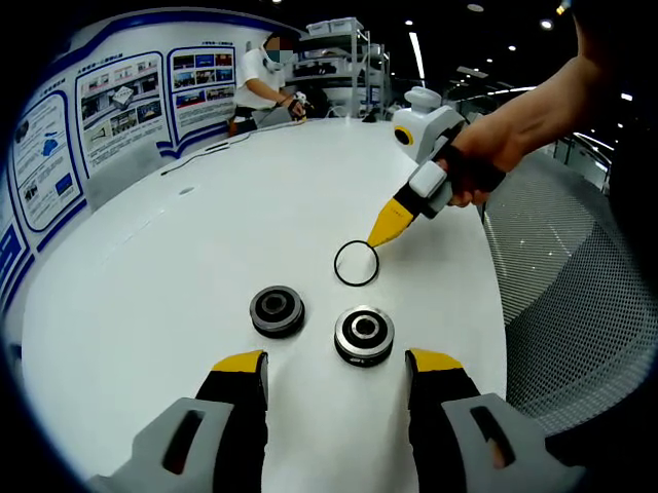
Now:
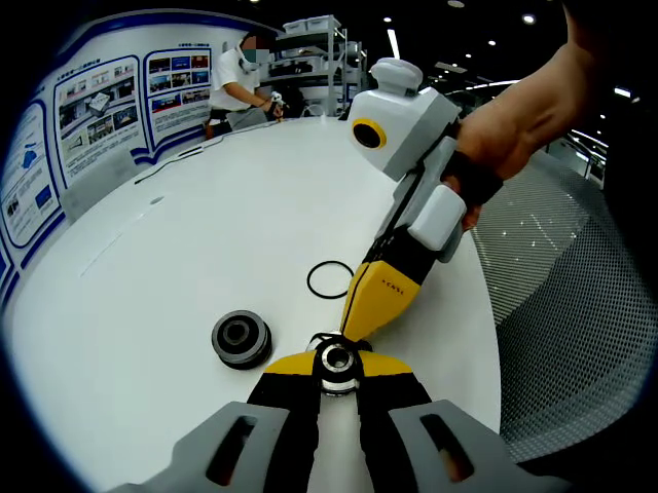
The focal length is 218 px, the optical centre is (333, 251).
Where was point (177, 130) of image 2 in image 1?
[201, 126]
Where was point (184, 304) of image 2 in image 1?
[220, 282]
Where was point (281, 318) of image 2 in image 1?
[312, 296]
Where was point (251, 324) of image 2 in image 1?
[288, 297]
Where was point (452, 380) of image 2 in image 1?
[463, 358]
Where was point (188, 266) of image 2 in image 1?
[223, 249]
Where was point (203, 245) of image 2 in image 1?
[237, 232]
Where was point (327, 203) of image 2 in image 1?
[354, 200]
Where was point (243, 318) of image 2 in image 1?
[280, 292]
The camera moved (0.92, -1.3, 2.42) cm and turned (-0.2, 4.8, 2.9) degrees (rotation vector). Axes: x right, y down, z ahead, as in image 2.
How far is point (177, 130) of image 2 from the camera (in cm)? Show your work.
Same point in image 1: (201, 126)
Lens distortion: too large to triangulate
Depth ≈ 162.8 cm
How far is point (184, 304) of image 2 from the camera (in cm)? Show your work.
Same point in image 1: (220, 282)
Lens distortion: too large to triangulate
Depth ≈ 16.6 cm
